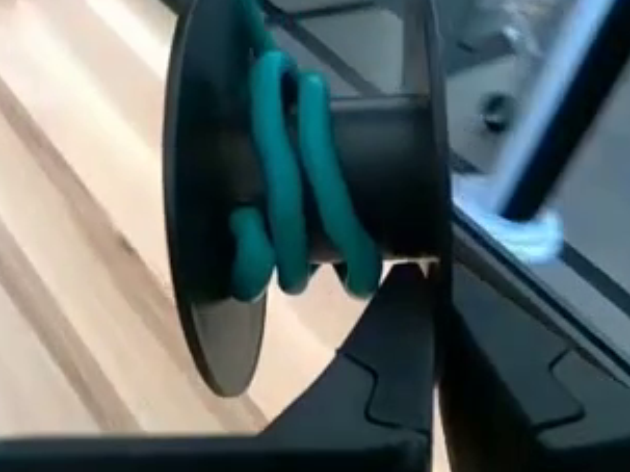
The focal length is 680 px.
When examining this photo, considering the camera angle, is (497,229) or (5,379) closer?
(5,379)

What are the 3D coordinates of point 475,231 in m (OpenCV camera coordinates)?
(0.092, -0.003, 0.381)

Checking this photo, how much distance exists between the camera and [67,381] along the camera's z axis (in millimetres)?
284

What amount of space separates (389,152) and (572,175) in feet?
6.501

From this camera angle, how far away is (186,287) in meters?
0.098

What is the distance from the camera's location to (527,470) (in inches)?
2.40

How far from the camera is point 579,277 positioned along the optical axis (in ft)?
5.322

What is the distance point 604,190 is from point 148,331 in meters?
1.870

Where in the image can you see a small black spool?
(394, 169)

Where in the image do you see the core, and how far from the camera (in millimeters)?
(406, 242), 112 millimeters

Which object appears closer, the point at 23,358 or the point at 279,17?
the point at 23,358

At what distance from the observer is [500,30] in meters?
1.424

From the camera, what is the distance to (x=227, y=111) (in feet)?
0.367

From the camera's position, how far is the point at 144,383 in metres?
0.291

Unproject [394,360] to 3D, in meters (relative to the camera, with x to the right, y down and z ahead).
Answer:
(0.009, 0.013, 0.073)

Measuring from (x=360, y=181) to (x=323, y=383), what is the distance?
47mm

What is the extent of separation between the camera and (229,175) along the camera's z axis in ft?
0.363

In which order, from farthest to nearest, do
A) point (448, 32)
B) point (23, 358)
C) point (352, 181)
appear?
1. point (448, 32)
2. point (23, 358)
3. point (352, 181)

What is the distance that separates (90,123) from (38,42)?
88mm
